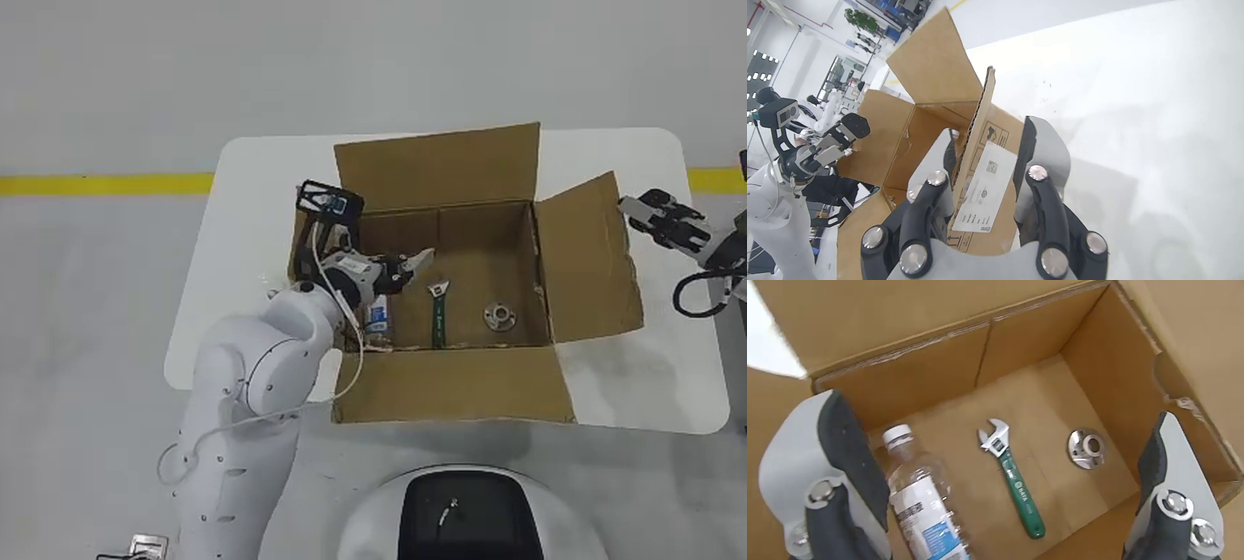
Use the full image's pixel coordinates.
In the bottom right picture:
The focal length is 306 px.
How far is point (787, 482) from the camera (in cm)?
7.9
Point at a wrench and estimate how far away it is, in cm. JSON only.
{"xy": [1012, 478], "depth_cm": 36.9}
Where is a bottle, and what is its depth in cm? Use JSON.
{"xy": [923, 500], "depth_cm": 28.7}
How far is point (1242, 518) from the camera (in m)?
0.236
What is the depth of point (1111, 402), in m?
0.392
